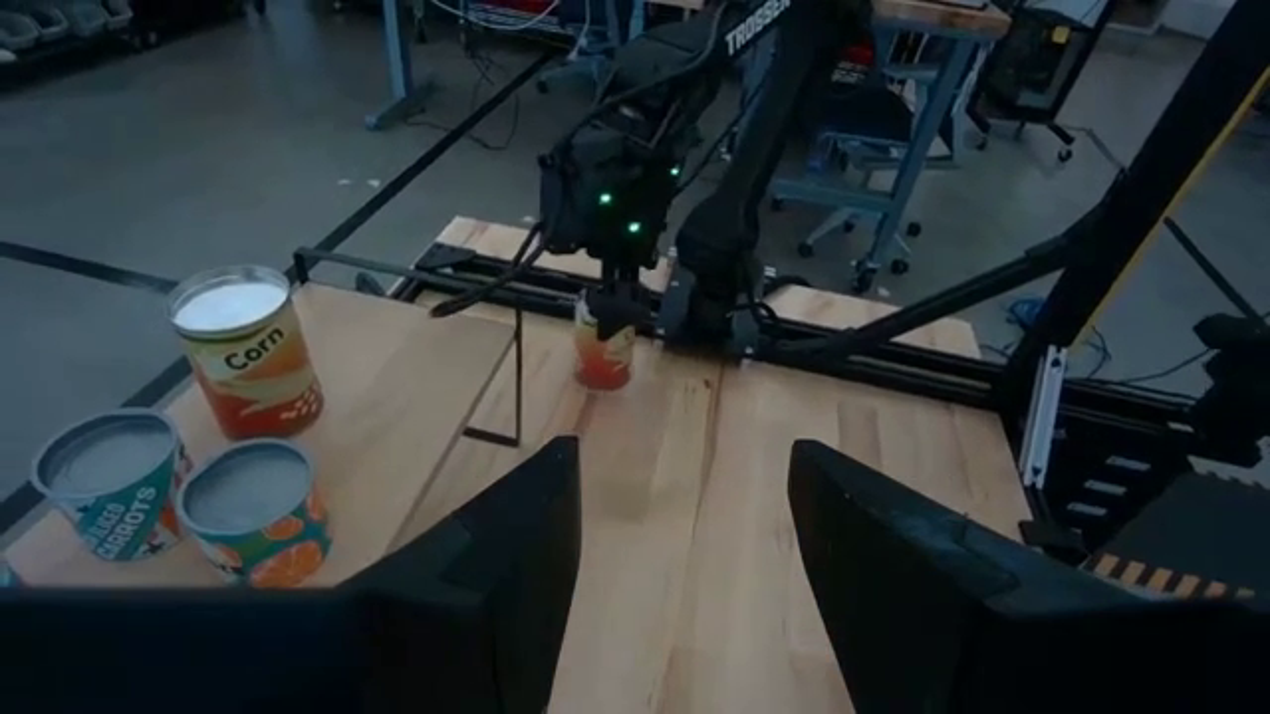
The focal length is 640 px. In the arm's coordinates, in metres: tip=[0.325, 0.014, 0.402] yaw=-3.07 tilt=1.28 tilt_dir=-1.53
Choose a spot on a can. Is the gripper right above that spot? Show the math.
Can: pixel (231, 310)
Spot straight below the gripper: below the image
Gap right in the image: about -0.240 m
Gap up in the image: about 0.248 m
Image right, in the arm's axes = (cos(yaw), sin(yaw)) = (cos(-3.07), sin(-3.07)) = (-0.997, -0.072)
Image up, in the arm's axes = (-sin(yaw), cos(yaw)) = (0.072, -0.997)
Move = gap right * image right + gap up * image up = -0.240 * (-0.997, -0.072) + 0.248 * (0.072, -0.997) = (0.257, -0.230) m
Goal = tip + move = (0.325, 0.014) + (0.257, -0.230) = (0.582, -0.216) m
Length of the move = sqrt(0.257^2 + (-0.230)^2) = 0.345 m
Lined up (within 0.02 m)? 0.345 >= 0.02, so no
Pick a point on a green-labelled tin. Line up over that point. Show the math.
Green-labelled tin: pixel (249, 504)
Spot straight below the gripper: below the image
Gap right in the image: about -0.194 m
Gap up in the image: about 0.147 m
Image right, in the arm's axes = (cos(yaw), sin(yaw)) = (cos(-3.07), sin(-3.07)) = (-0.997, -0.072)
Image up, in the arm's axes = (-sin(yaw), cos(yaw)) = (0.072, -0.997)
Move = gap right * image right + gap up * image up = -0.194 * (-0.997, -0.072) + 0.147 * (0.072, -0.997) = (0.204, -0.133) m
Goal = tip + move = (0.325, 0.014) + (0.204, -0.133) = (0.529, -0.119) m
Length of the move = sqrt(0.204^2 + (-0.133)^2) = 0.244 m
Lined up to begin with (within 0.02 m)? 0.244 >= 0.02, so no
